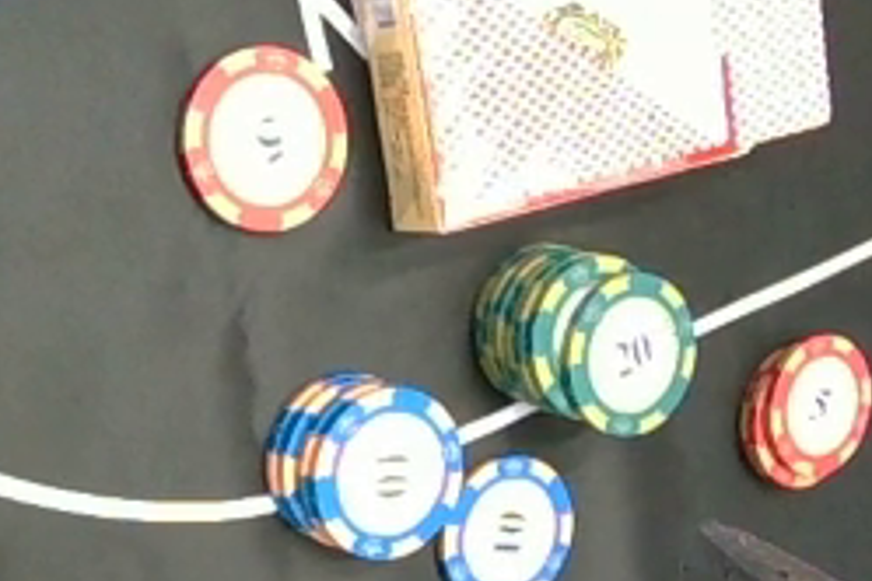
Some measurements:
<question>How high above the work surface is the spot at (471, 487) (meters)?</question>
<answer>0.000m</answer>
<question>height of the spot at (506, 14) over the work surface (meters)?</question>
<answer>0.021m</answer>
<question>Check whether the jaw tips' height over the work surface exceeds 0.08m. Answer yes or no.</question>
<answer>yes</answer>
